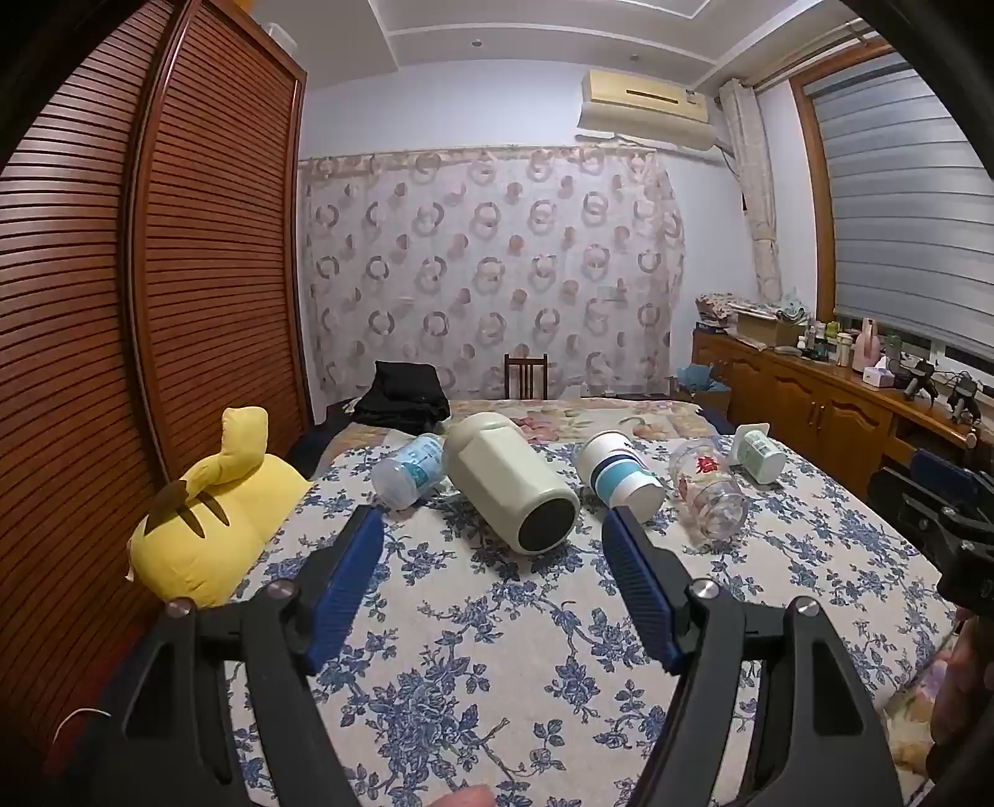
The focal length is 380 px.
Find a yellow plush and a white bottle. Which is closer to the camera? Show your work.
Yellow plush: pixel (209, 525), depth ≈ 45.3 cm
White bottle: pixel (402, 477), depth ≈ 35.7 cm
Compare the depths: 35.7 < 45.3
Closer: white bottle
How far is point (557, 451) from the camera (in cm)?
49.8
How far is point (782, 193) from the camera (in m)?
1.423
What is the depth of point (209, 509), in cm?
47.8
